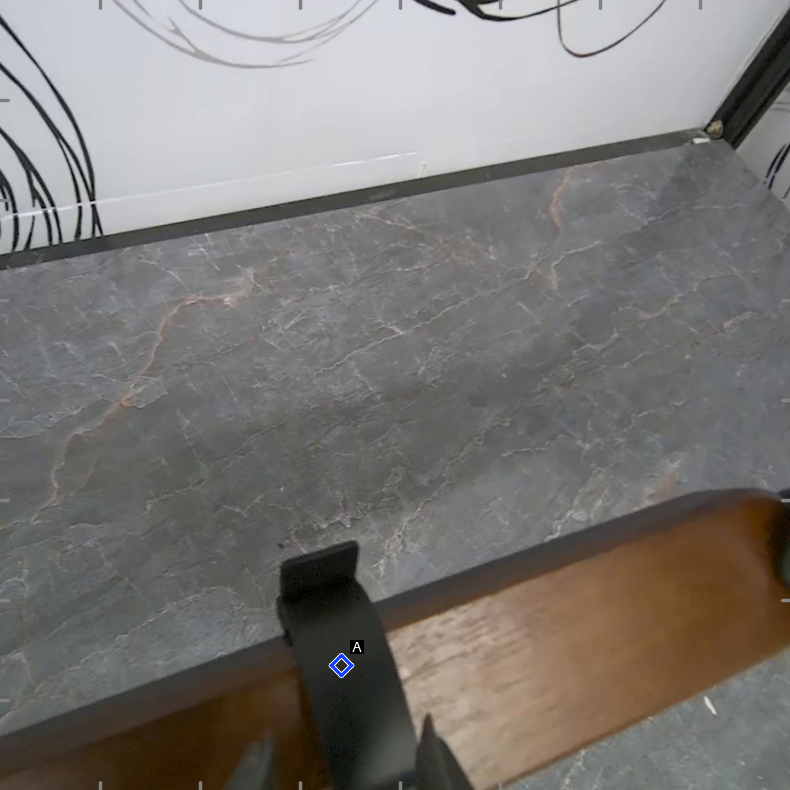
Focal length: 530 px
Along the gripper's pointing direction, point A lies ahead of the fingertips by 2.0 cm.
